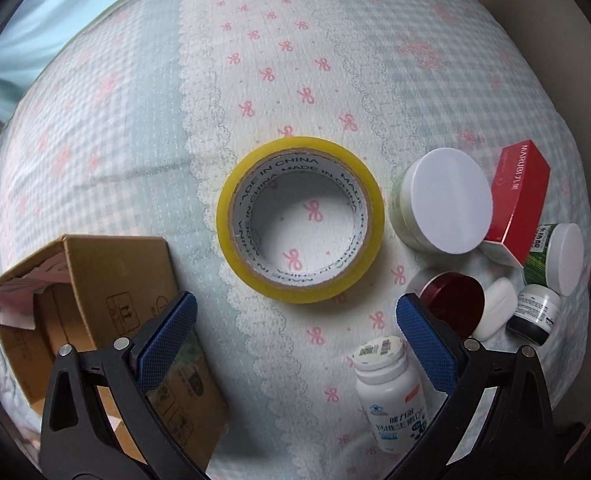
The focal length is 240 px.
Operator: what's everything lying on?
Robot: it's all lying on a soft patterned cloth, like a bedspread, with gingham and lace-look stripes.
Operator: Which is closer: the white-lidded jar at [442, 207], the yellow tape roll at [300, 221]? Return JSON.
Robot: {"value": "white-lidded jar"}
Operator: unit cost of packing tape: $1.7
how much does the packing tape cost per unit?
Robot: $1.7
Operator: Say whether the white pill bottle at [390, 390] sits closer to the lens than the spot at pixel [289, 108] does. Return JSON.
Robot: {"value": true}
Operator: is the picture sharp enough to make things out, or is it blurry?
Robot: fairly sharp and clear
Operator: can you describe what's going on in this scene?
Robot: a gripper with two blue-padded fingers is reaching over a patterned fabric surface. a roll of yellow tape sits in the middle, with an open cardboard box on the left and a cluster of jars, bottles and a red box on the right.
